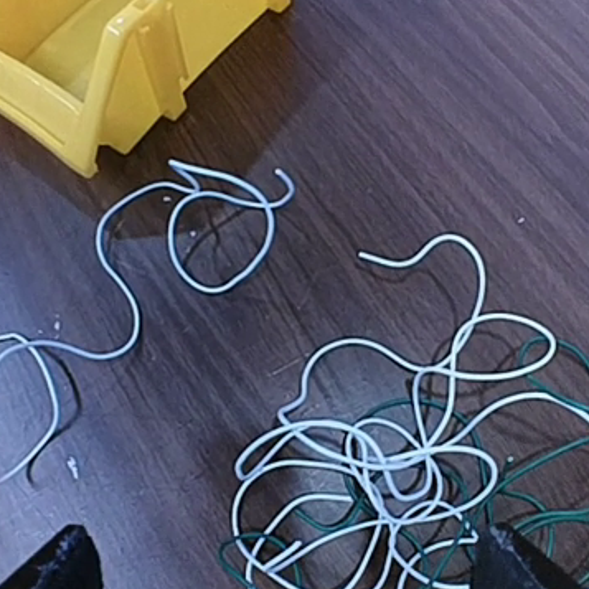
Operator: sideways offset the yellow bin at (76, 4) vs gripper
Measure in m. A rough figure will do.
Robot: left 0.12
Operator: What's the depth of the yellow bin at (76, 4) in this frame in m? A rough figure will do. Number only.
Robot: 0.29
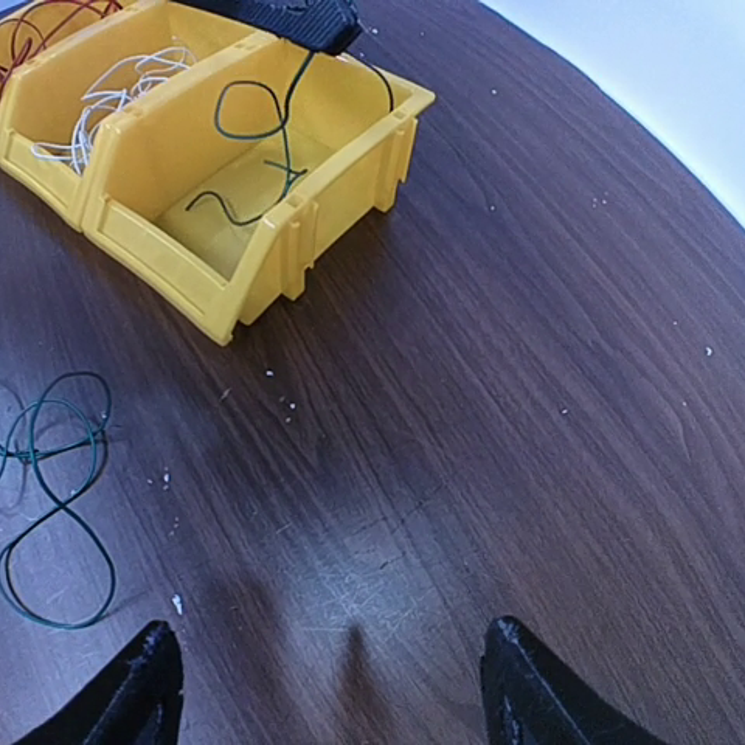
Operator: sideways offset the yellow bin at (363, 143) vs gripper
Measure in m. A rough figure will do.
Robot: right 0.02
Operator: What's the depth of the yellow bin at (363, 143) in this frame in m? A rough figure will do. Number only.
Robot: 0.25
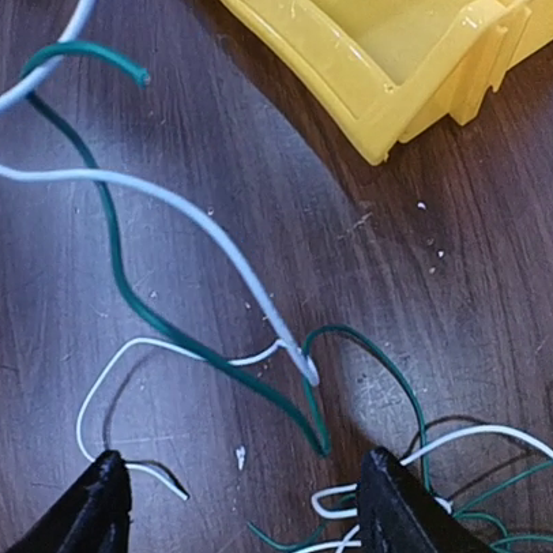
Operator: sideways offset the yellow bin at (403, 7) vs gripper
Measure in m. A rough figure will do.
Robot: right 0.09
Operator: What's the depth of the yellow bin at (403, 7) in this frame in m? A rough figure will do. Number only.
Robot: 0.21
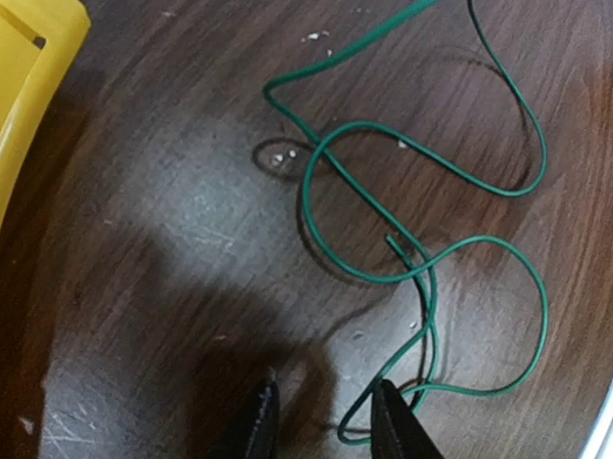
Operator: sideways offset the yellow bin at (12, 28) vs gripper
Measure in m. A rough figure will do.
Robot: left 0.08
Operator: What's the depth of the yellow bin in this frame in m? A rough figure will do. Number only.
Robot: 0.07
